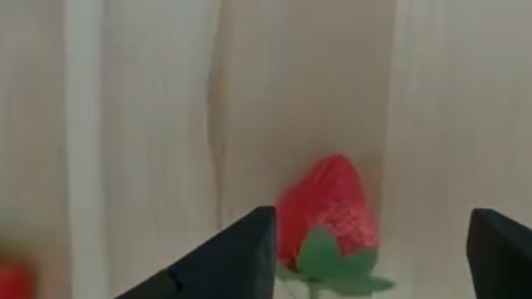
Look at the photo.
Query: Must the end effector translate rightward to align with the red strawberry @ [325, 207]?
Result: No
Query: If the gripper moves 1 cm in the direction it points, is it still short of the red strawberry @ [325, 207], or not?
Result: Yes
